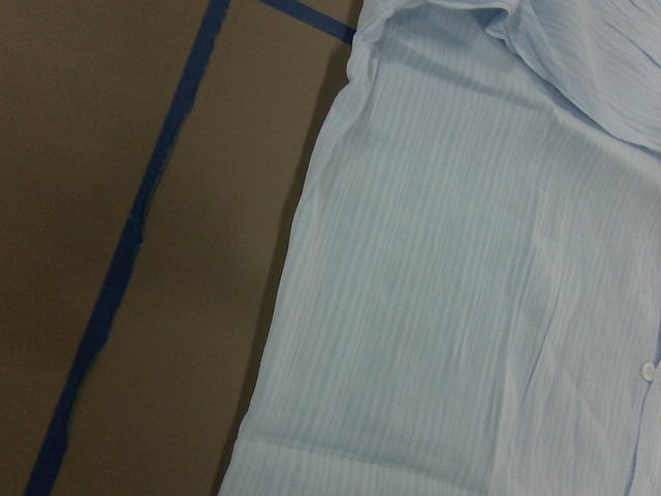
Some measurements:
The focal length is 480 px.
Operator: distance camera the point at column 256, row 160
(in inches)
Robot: about 9.5 in
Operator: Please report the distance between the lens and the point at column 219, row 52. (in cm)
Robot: about 24.1 cm
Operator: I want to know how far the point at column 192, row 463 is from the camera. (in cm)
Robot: about 21.7 cm
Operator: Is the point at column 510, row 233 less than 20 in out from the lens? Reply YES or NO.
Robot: YES
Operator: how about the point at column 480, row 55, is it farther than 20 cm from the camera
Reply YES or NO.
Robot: YES
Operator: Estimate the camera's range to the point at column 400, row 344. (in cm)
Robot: about 25.8 cm
